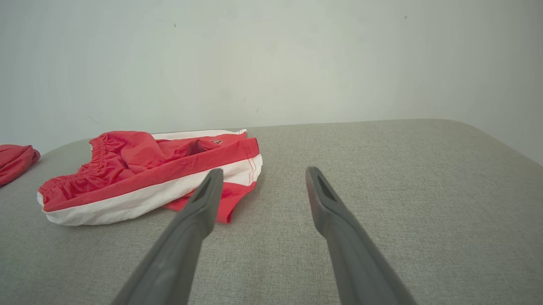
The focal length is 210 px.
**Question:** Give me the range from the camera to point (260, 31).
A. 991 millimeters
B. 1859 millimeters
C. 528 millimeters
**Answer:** C

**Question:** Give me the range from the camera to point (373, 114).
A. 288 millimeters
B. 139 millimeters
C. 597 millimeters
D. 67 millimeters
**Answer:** C

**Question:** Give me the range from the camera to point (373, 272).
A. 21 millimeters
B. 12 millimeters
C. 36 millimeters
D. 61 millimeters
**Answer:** D

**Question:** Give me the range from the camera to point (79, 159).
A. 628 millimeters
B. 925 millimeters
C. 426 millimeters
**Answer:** C

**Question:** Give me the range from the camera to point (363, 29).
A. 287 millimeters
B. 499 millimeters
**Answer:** B

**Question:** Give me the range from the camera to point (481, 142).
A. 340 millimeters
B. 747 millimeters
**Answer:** A

